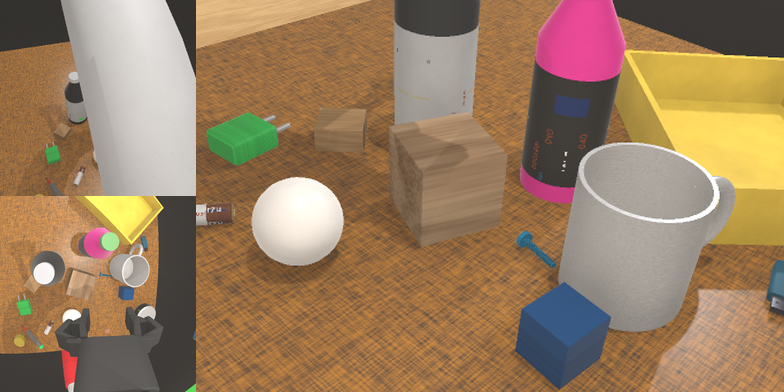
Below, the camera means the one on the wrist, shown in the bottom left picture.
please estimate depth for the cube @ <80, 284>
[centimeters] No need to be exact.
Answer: 32 cm.
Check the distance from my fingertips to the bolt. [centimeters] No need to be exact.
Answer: 22 cm.
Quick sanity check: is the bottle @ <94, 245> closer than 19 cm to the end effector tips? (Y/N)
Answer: Y.
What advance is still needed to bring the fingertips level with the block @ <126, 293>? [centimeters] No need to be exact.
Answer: 20 cm.
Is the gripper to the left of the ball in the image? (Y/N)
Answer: N.
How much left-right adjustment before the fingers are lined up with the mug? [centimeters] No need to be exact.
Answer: Right by 9 cm.
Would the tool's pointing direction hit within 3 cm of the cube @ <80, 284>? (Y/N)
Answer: N.
